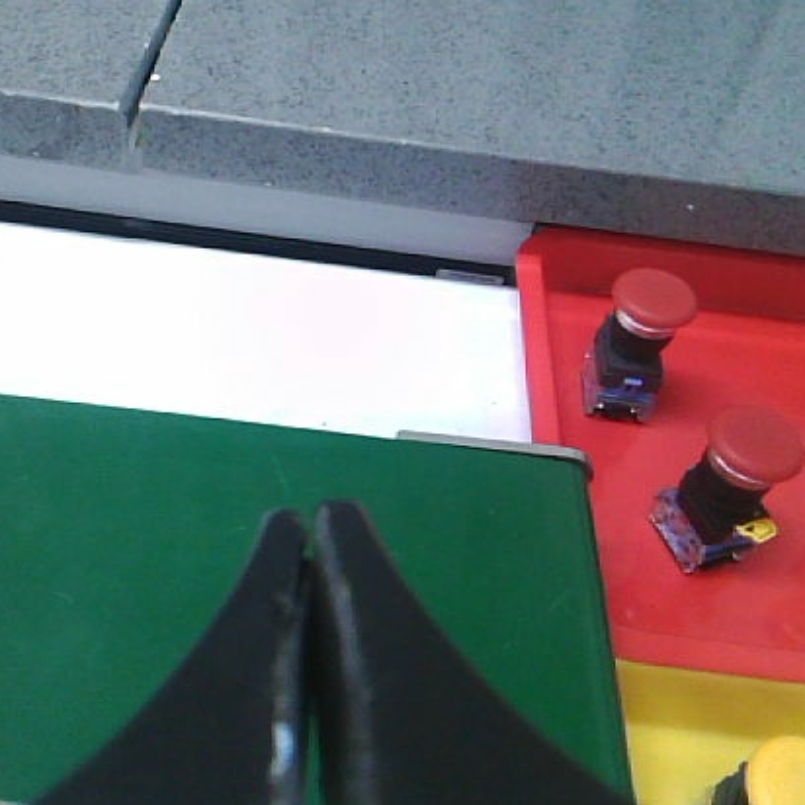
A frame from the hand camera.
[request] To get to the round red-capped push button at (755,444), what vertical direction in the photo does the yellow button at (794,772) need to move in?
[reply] Up.
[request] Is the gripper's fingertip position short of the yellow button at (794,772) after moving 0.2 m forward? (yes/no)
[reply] No.
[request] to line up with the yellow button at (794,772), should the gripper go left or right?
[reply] Right.
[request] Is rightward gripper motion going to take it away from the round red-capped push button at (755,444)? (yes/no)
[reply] No.
